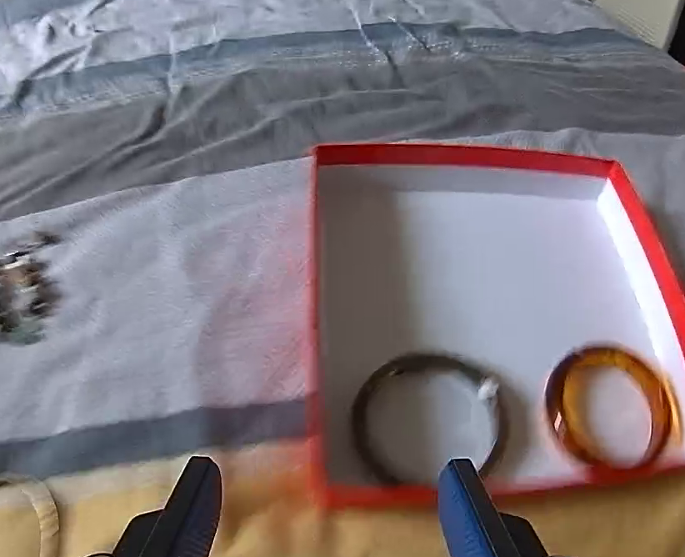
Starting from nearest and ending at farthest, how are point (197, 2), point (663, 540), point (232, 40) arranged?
point (663, 540), point (232, 40), point (197, 2)

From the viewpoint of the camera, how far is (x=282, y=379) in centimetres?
25.0

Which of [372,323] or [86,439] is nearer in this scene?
[86,439]

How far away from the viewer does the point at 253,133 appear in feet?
1.280

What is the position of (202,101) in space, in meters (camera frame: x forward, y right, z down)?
(0.428, -0.122, -0.160)

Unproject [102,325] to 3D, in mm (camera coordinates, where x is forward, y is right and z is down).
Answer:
(266, -135, 24)

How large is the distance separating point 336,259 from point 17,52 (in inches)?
23.68

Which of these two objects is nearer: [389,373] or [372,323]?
[389,373]

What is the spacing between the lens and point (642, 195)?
1.169 feet

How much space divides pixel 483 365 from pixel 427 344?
32 mm

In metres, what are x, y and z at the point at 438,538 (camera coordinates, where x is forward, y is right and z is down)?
(0.199, 0.043, 0.111)

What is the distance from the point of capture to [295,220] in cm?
32.5

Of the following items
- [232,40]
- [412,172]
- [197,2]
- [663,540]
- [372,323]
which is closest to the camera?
[663,540]

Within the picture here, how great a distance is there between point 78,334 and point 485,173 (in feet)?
0.884

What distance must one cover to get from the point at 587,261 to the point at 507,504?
17.3 centimetres

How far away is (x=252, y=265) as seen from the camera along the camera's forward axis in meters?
0.299

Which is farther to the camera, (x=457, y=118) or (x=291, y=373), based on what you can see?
(x=457, y=118)

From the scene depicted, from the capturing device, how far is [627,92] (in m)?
0.490

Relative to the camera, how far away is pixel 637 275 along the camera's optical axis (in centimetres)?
29.1

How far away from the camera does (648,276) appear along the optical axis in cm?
27.8

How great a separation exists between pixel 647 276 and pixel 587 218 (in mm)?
69

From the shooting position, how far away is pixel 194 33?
54.9 cm

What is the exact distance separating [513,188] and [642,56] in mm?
459
